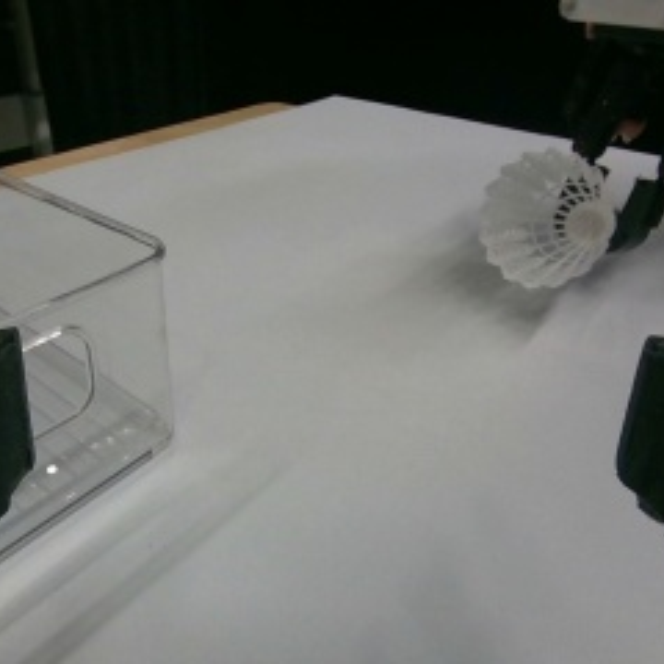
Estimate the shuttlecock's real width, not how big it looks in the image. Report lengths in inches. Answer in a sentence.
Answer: The span of the shuttlecock from edge to edge is 2.6 in.
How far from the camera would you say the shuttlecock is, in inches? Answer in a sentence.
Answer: Measured from the camera, the shuttlecock is 12.3 in away.
